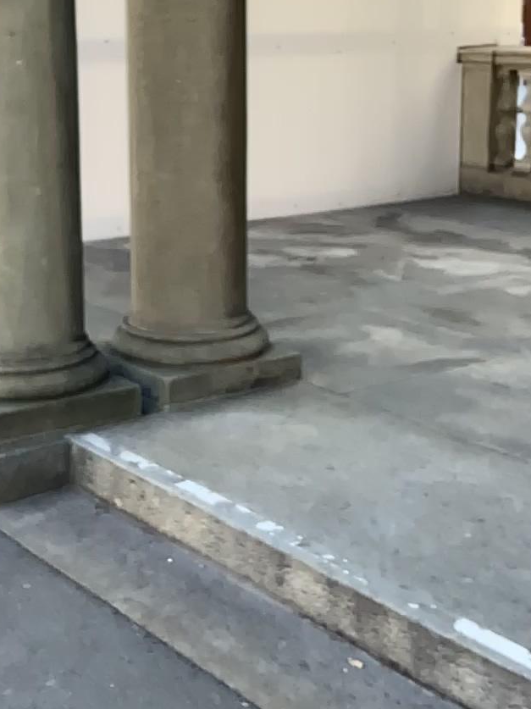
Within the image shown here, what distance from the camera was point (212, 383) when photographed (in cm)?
467

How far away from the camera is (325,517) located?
366 centimetres

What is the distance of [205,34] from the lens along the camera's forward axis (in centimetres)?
446

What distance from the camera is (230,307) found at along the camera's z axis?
4744 millimetres

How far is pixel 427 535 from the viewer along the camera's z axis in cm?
351

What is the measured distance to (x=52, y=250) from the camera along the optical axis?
169 inches

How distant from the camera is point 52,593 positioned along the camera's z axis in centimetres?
354

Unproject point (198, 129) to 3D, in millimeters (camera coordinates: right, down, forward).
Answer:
(-225, -761, 4546)

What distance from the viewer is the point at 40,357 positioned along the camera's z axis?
433cm

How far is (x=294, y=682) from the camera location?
10.1 feet
